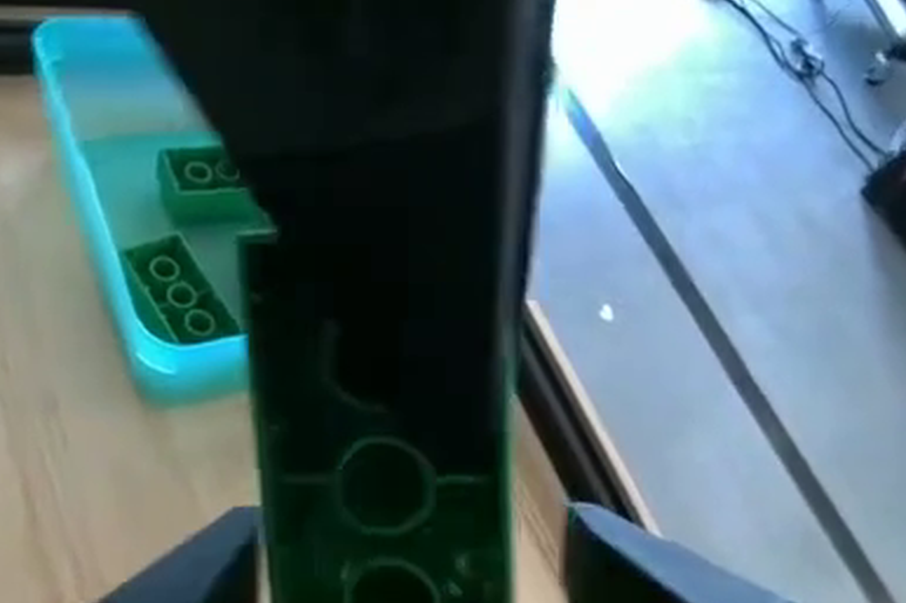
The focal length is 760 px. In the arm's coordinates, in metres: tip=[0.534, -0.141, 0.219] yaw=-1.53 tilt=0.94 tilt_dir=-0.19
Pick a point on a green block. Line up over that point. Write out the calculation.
Green block: pixel (205, 193)
Going straight down, the gripper lands at: (419, 535)
Gap right in the picture ~ -0.030 m
Gap up in the picture ~ 0.251 m
Picture right, in the arm's axes = (cos(yaw), sin(yaw)) = (cos(-1.53), sin(-1.53)) = (0.041, -0.999)
Picture up, in the arm's axes = (-sin(yaw), cos(yaw)) = (0.999, 0.041)
Move = gap right * picture right + gap up * picture up = -0.030 * (0.041, -0.999) + 0.251 * (0.999, 0.041) = (0.250, 0.040) m
New position = tip + move = (0.534, -0.141) + (0.250, 0.040) = (0.784, -0.101) m
Length of the move = sqrt(0.250**2 + 0.040**2) = 0.253 m
Already lined up (within 0.02 m)? 0.253 >= 0.02, so no
